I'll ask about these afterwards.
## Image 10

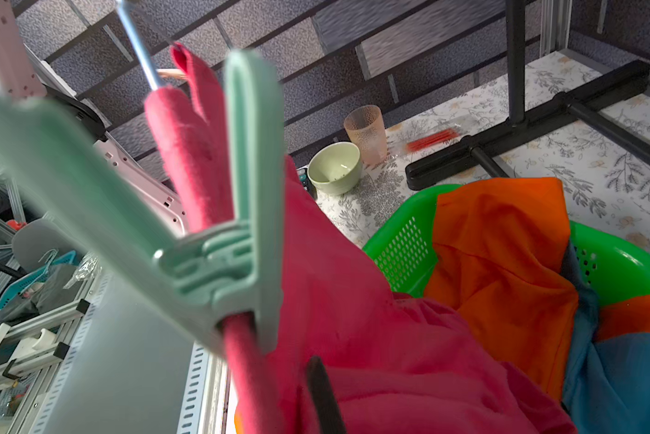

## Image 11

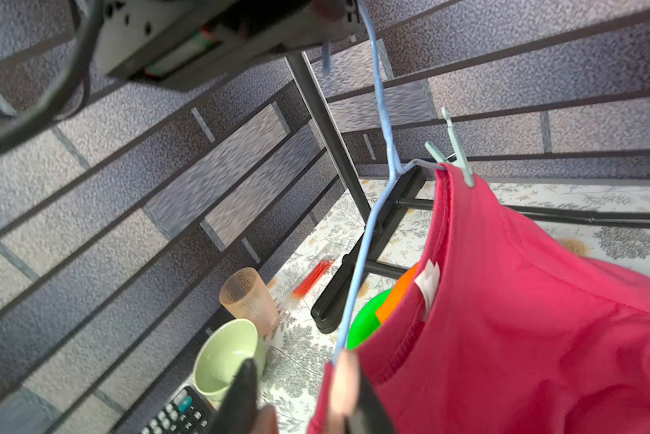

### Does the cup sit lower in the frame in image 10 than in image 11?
No

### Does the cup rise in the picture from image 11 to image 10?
Yes

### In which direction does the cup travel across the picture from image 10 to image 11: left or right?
Left

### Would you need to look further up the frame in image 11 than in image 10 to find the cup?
No

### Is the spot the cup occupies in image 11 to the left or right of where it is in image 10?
Left

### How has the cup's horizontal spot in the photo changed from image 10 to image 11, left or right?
Left

